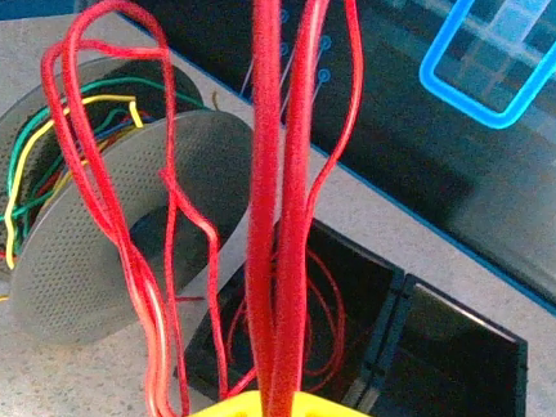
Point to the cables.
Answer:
(291, 305)

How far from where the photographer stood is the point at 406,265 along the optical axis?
0.591 metres

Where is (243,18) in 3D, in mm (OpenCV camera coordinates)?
(-50, -274, 741)

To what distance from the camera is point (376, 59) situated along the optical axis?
661mm

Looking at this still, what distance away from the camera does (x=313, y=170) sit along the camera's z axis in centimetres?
67.6

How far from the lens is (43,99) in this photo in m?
0.283

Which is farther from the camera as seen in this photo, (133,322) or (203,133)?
(133,322)

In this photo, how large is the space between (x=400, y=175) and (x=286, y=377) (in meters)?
0.661

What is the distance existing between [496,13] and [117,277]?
1.629 ft

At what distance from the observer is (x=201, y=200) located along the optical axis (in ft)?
1.166

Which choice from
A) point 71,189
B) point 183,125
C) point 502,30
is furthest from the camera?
point 502,30

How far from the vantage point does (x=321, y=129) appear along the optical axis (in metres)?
0.740

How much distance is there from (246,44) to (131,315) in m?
0.492

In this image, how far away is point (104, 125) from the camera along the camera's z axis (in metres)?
0.305

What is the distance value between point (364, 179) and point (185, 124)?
469 mm

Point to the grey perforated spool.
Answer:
(102, 238)

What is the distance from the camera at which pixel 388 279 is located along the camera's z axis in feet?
1.466

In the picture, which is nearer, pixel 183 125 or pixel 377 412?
pixel 183 125

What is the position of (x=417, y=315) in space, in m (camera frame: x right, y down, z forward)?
(0.127, 0.098, 0.456)
